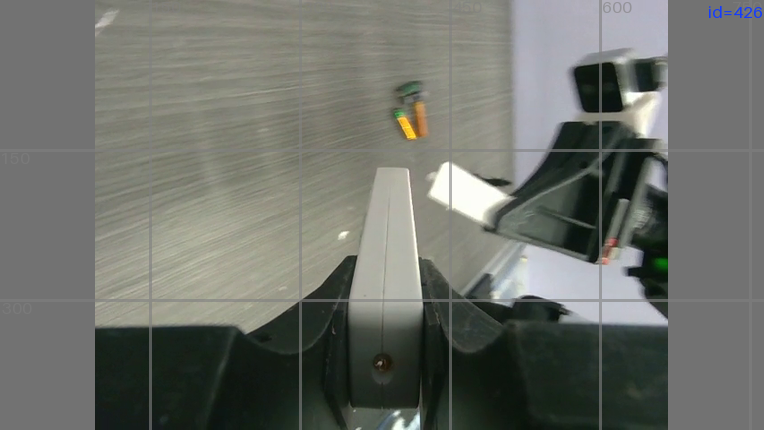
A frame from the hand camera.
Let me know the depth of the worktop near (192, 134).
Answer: 258 mm.
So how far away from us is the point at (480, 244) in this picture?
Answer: 676 mm.
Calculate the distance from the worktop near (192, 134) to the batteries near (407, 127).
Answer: 249 mm.
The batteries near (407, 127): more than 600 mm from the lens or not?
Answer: No.
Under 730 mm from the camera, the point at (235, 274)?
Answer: Yes.
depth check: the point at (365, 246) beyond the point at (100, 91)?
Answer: No.
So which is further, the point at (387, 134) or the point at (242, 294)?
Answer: The point at (387, 134).
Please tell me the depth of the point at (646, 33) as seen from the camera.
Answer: 611 mm.
